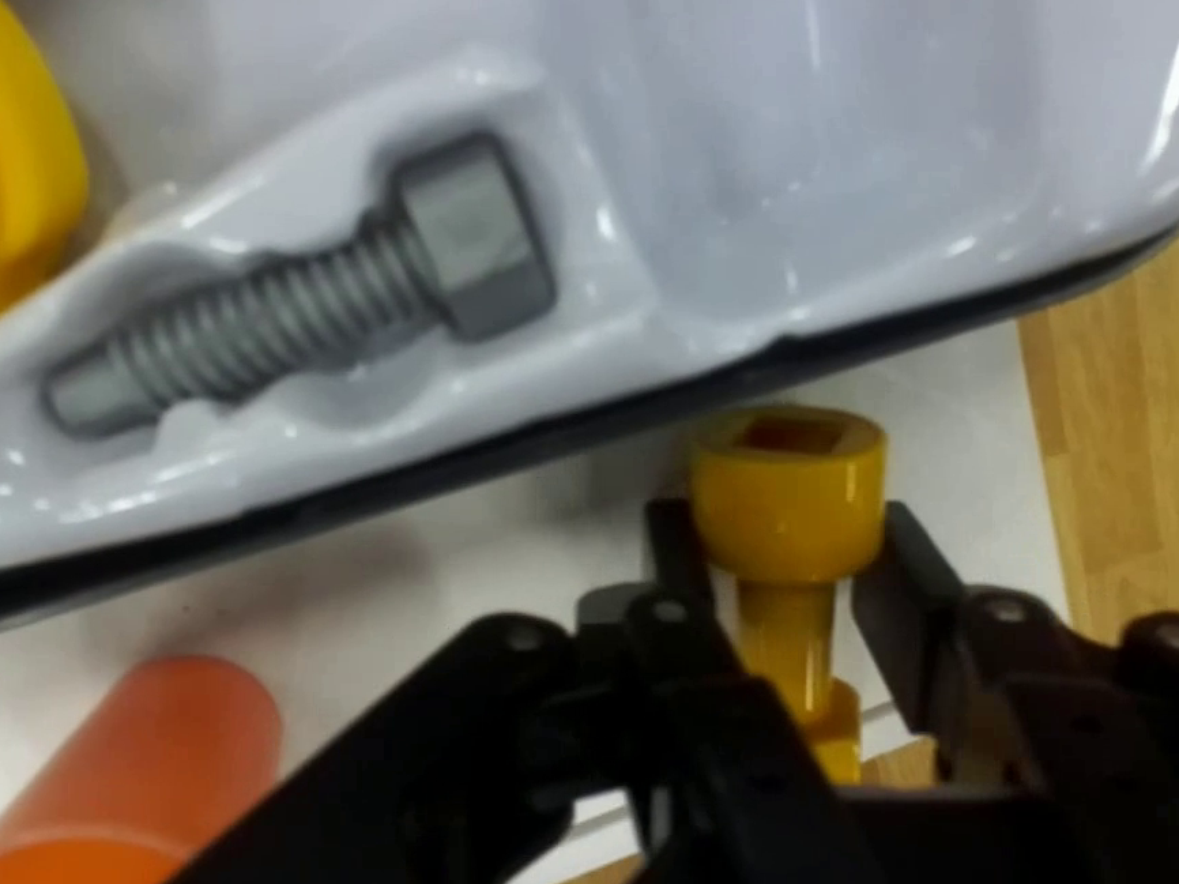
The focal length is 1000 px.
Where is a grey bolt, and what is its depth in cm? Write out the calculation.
Pixel: (315, 294)
Edge pixels: (48, 411), (531, 213)
Span in the image = √((531 - 48)² + (411 - 213)²) = 522 px
Actual span ≈ 5.4 cm
Depth = focal length · actual span / span in the image = 1000 · 5.4 / 522 = 10.3 cm
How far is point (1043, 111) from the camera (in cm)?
9.9
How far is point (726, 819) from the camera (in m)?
0.084
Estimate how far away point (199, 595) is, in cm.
16.2
